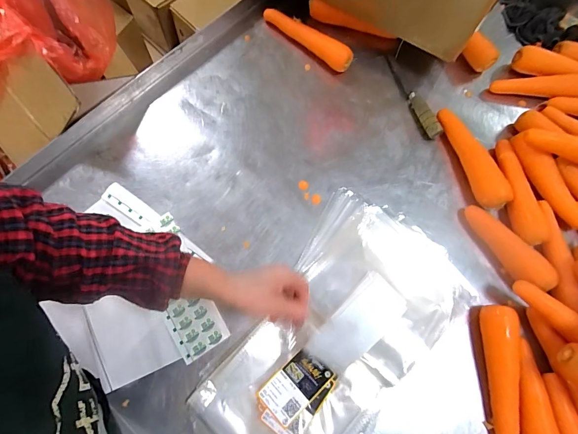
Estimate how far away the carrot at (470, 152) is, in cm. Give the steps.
Edges: (448, 109), (498, 209)
Real size across the view ≈ 19.7 cm
Size in the image = √((498 − 448)² + (209 − 109)²) = 112 px
Focal length ≈ 340 px
Depth = focal length × real size / size in the image = 340 × 19.7 / 112 = 59.8 cm
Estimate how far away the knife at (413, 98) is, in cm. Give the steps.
Edges: (387, 55), (433, 140)
Real size across the view ≈ 18.2 cm
Size in the image = √((433 − 387)² + (140 − 55)²) = 97 px
Depth = focal length × real size / size in the image = 340 × 18.2 / 97 = 63.8 cm
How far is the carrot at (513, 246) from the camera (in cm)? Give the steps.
Edges: (463, 210), (556, 286)
Real size across the view ≈ 19.6 cm
Size in the image = √((556 − 463)² + (286 − 210)²) = 120 px
Depth = focal length × real size / size in the image = 340 × 19.6 / 120 = 55.5 cm
